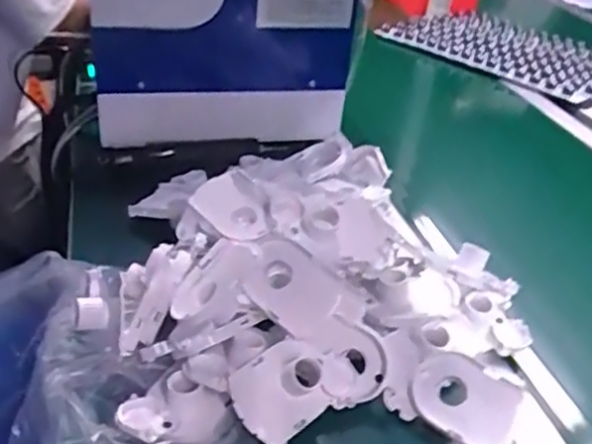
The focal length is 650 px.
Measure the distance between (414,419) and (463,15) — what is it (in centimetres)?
111.7

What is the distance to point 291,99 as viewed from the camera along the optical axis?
823 mm

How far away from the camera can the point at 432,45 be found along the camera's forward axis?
1.263 metres

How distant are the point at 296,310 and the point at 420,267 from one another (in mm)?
168

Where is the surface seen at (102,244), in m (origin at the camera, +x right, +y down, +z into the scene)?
(-0.229, 0.026, 0.759)

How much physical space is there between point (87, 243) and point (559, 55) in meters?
0.949

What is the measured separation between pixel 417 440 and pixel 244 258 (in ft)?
0.657

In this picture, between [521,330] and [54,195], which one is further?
[54,195]

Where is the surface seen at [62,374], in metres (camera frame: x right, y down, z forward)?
(-0.187, 0.122, 0.511)

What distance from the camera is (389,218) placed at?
76.9 cm

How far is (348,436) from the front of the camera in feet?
1.689

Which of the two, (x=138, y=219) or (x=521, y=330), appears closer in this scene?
(x=521, y=330)

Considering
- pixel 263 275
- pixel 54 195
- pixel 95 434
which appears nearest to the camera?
pixel 95 434

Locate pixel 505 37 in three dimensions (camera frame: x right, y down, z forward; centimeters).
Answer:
(41.1, -36.4, 130.5)

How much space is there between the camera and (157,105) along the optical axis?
30.93 inches

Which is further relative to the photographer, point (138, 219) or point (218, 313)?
point (138, 219)

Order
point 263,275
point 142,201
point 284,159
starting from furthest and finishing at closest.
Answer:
point 284,159 > point 142,201 > point 263,275

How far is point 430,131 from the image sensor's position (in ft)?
4.996

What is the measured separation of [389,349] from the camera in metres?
0.535

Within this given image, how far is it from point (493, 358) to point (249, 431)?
0.249m

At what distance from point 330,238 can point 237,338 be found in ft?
0.393

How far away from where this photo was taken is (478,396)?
0.518 metres

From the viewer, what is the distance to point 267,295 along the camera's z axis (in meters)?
0.525
